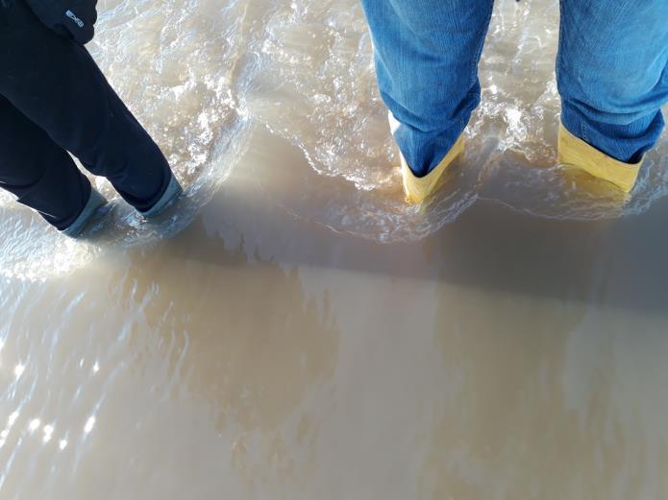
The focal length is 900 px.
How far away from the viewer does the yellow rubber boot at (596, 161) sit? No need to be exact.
It's about 1.5m away.

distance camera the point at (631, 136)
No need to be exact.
I'd estimate 1.4m.

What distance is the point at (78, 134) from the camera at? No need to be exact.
1.6m, roughly.

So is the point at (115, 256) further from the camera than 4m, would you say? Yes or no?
No

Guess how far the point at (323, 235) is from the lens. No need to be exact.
About 1.6m from the camera.

